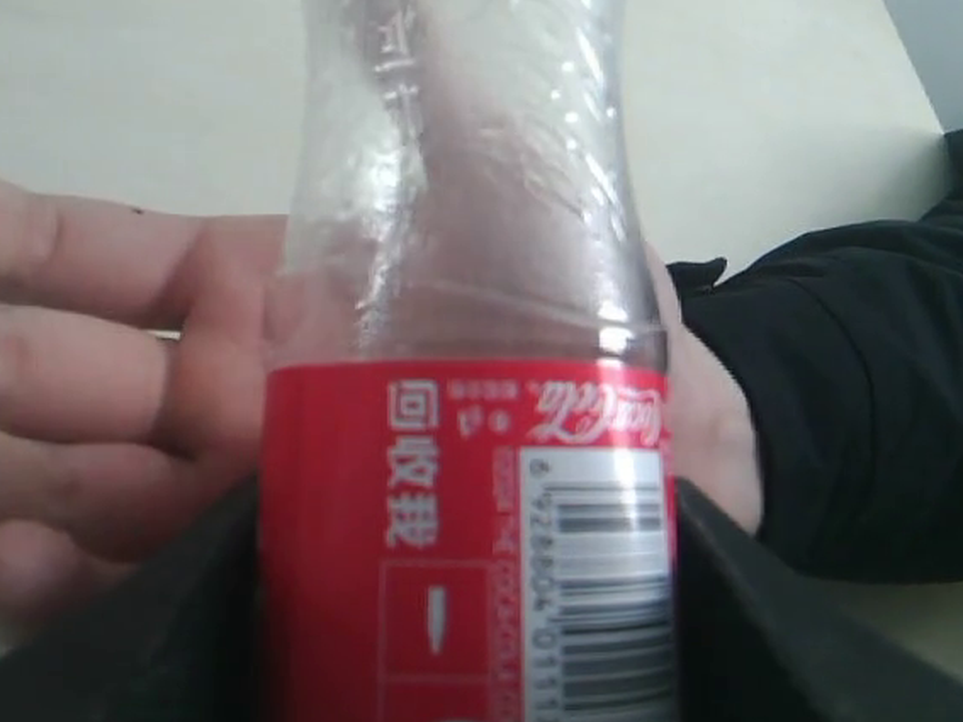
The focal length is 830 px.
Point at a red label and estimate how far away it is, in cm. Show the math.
Pixel: (467, 518)
Endpoints: (262, 559), (671, 559)
Size in the image = 671 - 262 = 409 px
Physical size ≈ 4.4 cm
Depth = focal length · physical size / size in the image = 830 · 4.4 / 409 = 8.9 cm
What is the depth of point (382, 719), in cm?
6.2
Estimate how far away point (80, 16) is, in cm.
25.9
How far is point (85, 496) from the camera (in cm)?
11.6
